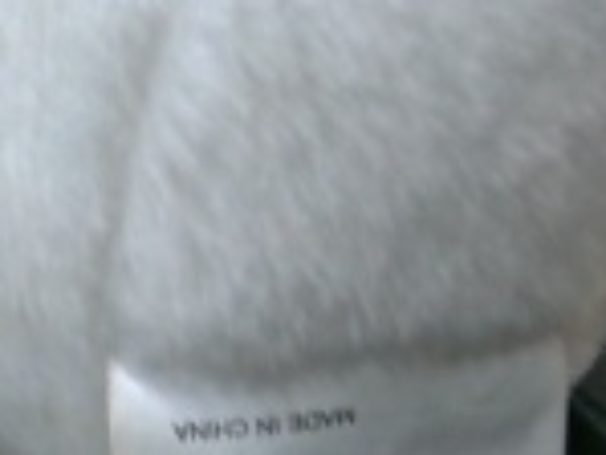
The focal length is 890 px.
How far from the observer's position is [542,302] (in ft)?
0.237

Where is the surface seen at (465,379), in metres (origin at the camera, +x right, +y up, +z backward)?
(0.011, -0.011, -0.067)

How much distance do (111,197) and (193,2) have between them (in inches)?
0.83

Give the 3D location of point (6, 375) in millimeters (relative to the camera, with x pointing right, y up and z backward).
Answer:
(-29, -15, -83)

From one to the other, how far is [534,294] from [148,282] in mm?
31

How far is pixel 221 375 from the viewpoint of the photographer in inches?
2.44

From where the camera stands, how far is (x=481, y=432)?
0.226ft

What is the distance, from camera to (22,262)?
7.7cm

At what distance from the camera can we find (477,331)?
0.065 metres

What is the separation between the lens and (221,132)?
5.8 centimetres

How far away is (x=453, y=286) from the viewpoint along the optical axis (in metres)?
0.064

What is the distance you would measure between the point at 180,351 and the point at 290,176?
0.047ft

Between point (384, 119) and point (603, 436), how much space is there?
0.035m

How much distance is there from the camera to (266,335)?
2.41 inches

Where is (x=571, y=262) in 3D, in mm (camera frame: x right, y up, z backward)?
(19, -3, -69)

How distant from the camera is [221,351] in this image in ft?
0.201

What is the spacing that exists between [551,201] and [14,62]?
0.043 metres
